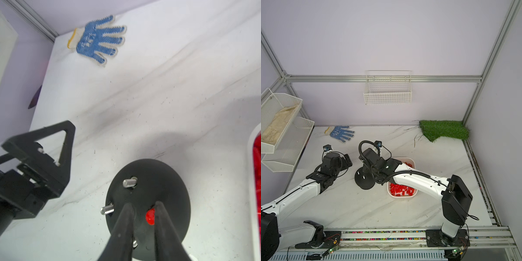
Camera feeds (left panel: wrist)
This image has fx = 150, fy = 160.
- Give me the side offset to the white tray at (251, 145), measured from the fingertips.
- 13.4 cm to the right
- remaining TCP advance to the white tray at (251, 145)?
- roughly 9.0 cm
